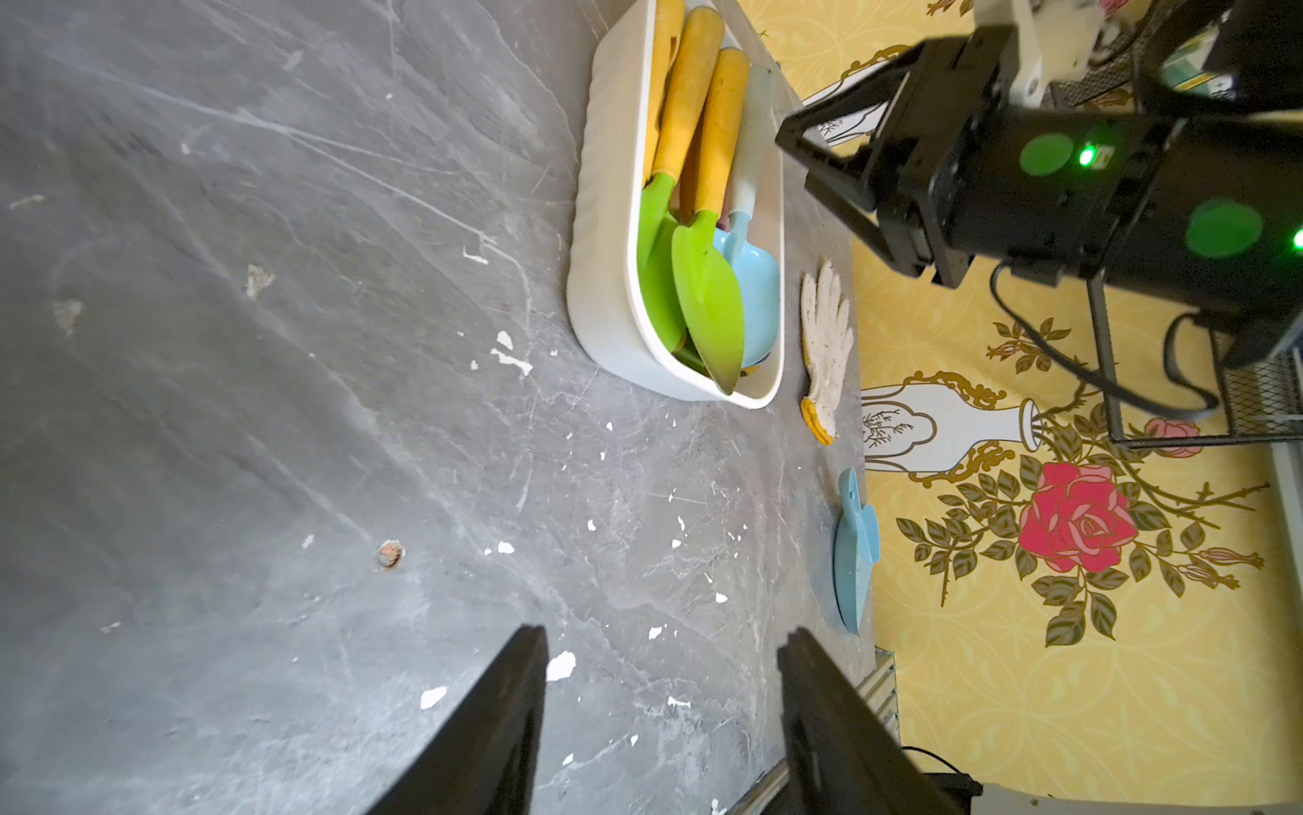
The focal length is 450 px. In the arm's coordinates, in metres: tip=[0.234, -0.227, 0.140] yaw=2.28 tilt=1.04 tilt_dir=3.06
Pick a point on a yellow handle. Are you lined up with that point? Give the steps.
Yellow handle: pixel (721, 120)
Spot straight below the gripper: (392, 575)
Error right in the picture ≈ 0.142 m
Error up in the picture ≈ 0.244 m
Picture right, in the arm's axes = (cos(yaw), sin(yaw)) = (cos(2.28), sin(2.28)) = (-0.651, 0.759)
Picture up, in the arm's axes = (-sin(yaw), cos(yaw)) = (-0.759, -0.651)
Move = error right × picture right + error up × picture up = 0.142 × (-0.651, 0.759) + 0.244 × (-0.759, -0.651) = (-0.278, -0.051) m
New position = tip + move = (0.234, -0.227) + (-0.278, -0.051) = (-0.044, -0.278) m
Length of the move = √((-0.278)² + (-0.051)²) = 0.283 m
Lined up (within 0.02 m)? 0.283 ≥ 0.02, so no
